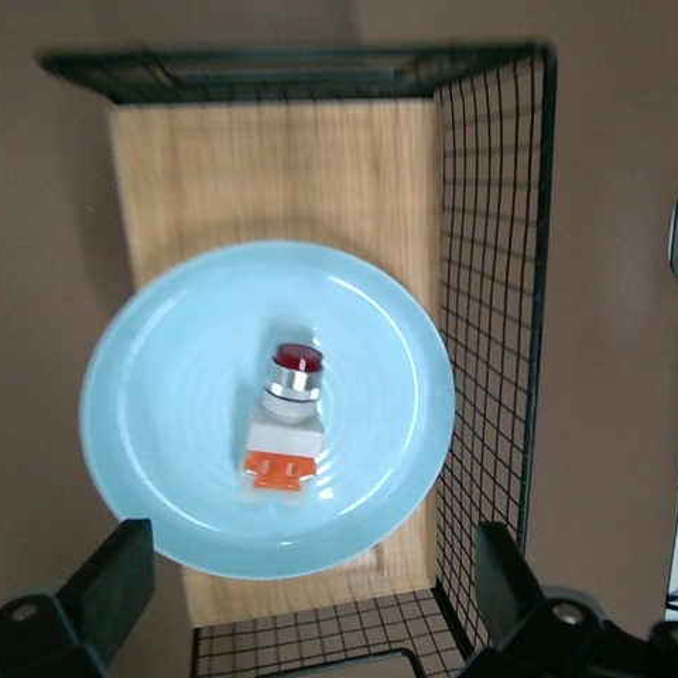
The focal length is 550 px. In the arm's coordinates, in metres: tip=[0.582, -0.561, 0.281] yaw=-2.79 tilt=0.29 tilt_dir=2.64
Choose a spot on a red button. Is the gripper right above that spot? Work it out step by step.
Red button: pixel (295, 356)
Spot straight below the gripper: (285, 414)
Offset right in the image ≈ 0.007 m
Offset up in the image ≈ 0.026 m
Image right, in the arm's axes = (cos(yaw), sin(yaw)) = (cos(-2.79), sin(-2.79)) = (-0.939, -0.344)
Image up, in the arm's axes = (-sin(yaw), cos(yaw)) = (0.344, -0.939)
Move = offset right × image right + offset up × image up = 0.007 × (-0.939, -0.344) + 0.026 × (0.344, -0.939) = (0.002, -0.027) m
Goal = tip + move = (0.582, -0.561) + (0.002, -0.027) = (0.584, -0.588) m
Length of the move = √(0.002² + (-0.027)²) = 0.027 m
Lined up (within 0.02 m)? 0.027 ≥ 0.02, so no
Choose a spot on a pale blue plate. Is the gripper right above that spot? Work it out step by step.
Pale blue plate: pixel (173, 382)
Spot straight below the gripper: (285, 414)
Offset right in the image ≈ -0.053 m
Offset up in the image ≈ 0.011 m
Image right, in the arm's axes = (cos(yaw), sin(yaw)) = (cos(-2.79), sin(-2.79)) = (-0.939, -0.344)
Image up, in the arm's axes = (-sin(yaw), cos(yaw)) = (0.344, -0.939)
Move = offset right × image right + offset up × image up = -0.053 × (-0.939, -0.344) + 0.011 × (0.344, -0.939) = (0.054, 0.008) m
Goal = tip + move = (0.582, -0.561) + (0.054, 0.008) = (0.636, -0.553) m
Length of the move = √(0.054² + 0.008²) = 0.055 m
Lined up (within 0.02 m)? 0.055 ≥ 0.02, so no
